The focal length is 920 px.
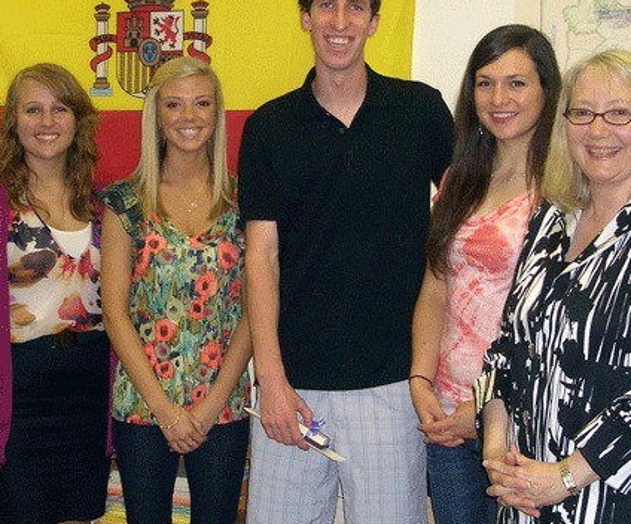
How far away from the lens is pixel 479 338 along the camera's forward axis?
6.48 feet

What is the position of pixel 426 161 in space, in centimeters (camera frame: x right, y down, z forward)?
(26, -23, 217)

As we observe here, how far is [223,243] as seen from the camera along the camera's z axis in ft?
7.36

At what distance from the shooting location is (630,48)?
2.76 m

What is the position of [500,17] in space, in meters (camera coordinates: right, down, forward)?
(0.57, -0.75, 2.87)

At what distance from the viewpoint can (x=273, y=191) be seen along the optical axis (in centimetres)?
214

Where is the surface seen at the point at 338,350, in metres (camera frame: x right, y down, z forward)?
(0.05, 0.20, 2.10)

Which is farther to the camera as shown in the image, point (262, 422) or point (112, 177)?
point (112, 177)

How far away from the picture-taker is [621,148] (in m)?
1.53

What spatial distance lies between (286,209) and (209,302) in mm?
299

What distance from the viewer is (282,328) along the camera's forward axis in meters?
2.16

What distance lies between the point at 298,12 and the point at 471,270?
1.30 metres

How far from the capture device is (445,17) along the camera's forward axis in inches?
114

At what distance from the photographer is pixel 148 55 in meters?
3.08

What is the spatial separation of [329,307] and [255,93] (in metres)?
1.12

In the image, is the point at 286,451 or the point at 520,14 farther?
the point at 520,14

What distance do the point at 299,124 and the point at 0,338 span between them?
891 millimetres

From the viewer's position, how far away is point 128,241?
2.21 m

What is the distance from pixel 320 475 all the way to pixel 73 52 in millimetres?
1768

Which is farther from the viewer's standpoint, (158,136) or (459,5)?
(459,5)

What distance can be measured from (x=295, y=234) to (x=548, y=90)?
64 cm
